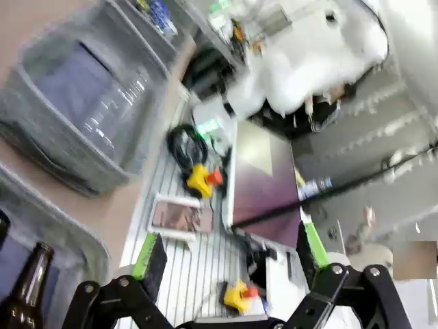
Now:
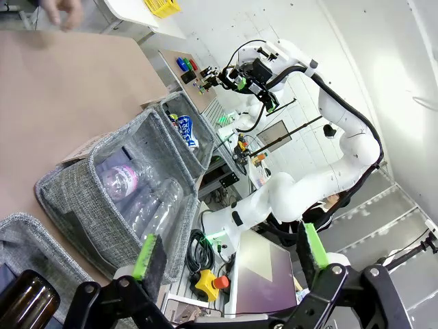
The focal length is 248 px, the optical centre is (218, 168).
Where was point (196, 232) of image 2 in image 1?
[187, 127]
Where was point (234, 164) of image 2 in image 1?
[231, 56]
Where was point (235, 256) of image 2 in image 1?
[232, 150]
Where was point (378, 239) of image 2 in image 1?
[384, 139]
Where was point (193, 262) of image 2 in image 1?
[184, 158]
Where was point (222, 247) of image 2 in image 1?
[216, 141]
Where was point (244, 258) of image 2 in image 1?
[242, 152]
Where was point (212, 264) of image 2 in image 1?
[206, 159]
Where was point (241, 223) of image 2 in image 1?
[234, 115]
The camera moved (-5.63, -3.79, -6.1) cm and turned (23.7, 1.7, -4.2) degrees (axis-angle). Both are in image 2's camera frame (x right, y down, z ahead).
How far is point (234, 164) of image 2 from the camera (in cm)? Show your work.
Match in image 1: (231, 56)
Lens distortion: too large to triangulate
Depth by eye ~ 199.4 cm
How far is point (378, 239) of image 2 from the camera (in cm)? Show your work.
Match in image 1: (384, 139)
Lens distortion: too large to triangulate
Depth by eye ~ 269.1 cm
